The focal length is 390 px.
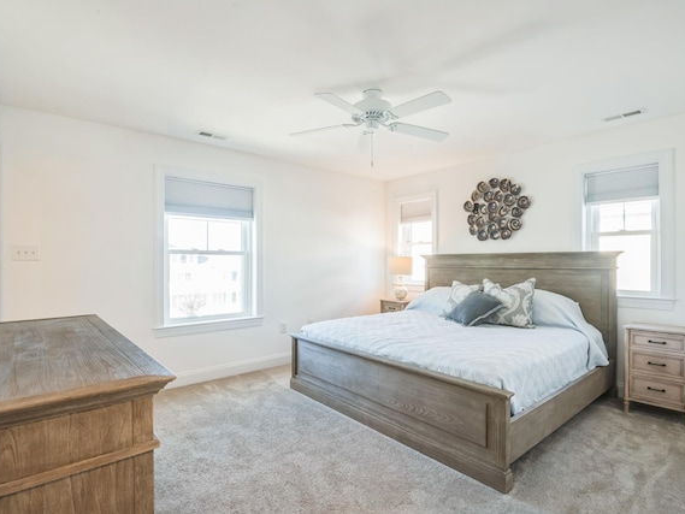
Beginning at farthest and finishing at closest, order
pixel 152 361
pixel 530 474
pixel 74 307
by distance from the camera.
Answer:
pixel 74 307, pixel 530 474, pixel 152 361

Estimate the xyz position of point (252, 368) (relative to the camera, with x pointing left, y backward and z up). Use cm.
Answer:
(99, -426, -123)

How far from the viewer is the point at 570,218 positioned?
12.7ft

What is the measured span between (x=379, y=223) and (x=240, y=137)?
2535 mm

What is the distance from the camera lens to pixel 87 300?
326 cm

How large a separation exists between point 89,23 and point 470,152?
3.52 metres

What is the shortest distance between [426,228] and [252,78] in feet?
10.8

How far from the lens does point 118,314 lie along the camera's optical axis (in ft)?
11.2

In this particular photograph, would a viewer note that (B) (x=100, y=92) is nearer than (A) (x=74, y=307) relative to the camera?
Yes

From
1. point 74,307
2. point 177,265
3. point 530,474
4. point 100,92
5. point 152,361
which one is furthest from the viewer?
point 177,265

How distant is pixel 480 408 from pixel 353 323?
1.52 metres

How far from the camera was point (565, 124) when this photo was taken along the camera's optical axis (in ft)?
11.3

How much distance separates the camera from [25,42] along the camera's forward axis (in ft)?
6.89

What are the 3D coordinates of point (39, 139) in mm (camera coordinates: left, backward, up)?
(2427, -3048, 944)

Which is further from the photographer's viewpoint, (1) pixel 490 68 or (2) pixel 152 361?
(1) pixel 490 68

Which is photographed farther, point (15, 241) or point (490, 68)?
point (15, 241)

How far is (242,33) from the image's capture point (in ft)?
6.74

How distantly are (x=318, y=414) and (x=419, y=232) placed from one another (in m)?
3.04

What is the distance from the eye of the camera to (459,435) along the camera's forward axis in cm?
231

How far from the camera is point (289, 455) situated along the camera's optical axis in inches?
96.0

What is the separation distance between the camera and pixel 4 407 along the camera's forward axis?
0.67 meters

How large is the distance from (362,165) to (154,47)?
2.94 meters

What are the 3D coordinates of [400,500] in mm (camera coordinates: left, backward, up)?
(-295, -2006, -1245)
